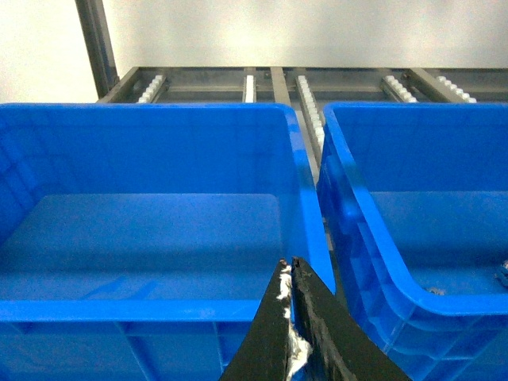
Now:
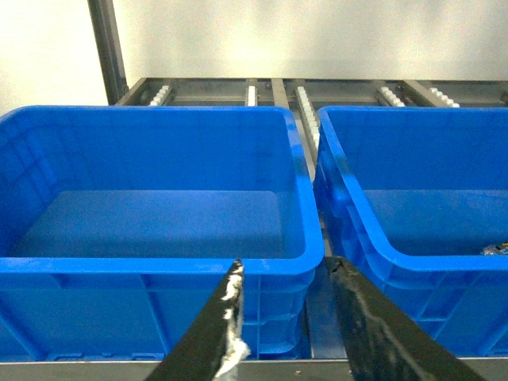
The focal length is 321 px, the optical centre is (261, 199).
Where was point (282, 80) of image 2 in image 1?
[282, 69]
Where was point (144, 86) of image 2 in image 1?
[136, 76]
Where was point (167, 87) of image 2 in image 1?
[160, 77]
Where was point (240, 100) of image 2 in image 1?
[237, 90]
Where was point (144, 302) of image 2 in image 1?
[126, 345]
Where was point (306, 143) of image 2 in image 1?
[308, 136]
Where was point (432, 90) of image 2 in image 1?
[440, 79]
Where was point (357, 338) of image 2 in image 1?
on the gripper
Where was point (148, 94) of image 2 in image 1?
[141, 84]
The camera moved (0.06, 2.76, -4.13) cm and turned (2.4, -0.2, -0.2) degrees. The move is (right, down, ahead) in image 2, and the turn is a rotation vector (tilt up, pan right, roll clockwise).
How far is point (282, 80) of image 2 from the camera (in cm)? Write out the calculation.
In image 1: (282, 69)
Lens distortion: small
Without the rotation = (282, 69) rotated by (-2.4, 0.2, 0.2) degrees = (283, 84)
Shift in y = 84 - 80 = 4 px, too small to triangulate
Depth by eye ≈ 106.9 cm
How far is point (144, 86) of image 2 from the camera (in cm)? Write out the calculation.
In image 1: (136, 76)
Lens distortion: small
Without the rotation = (136, 76) rotated by (-2.4, 0.2, 0.2) degrees = (140, 91)
Shift in y = 91 - 86 = 5 px, too small to triangulate
Depth by eye ≈ 101.1 cm
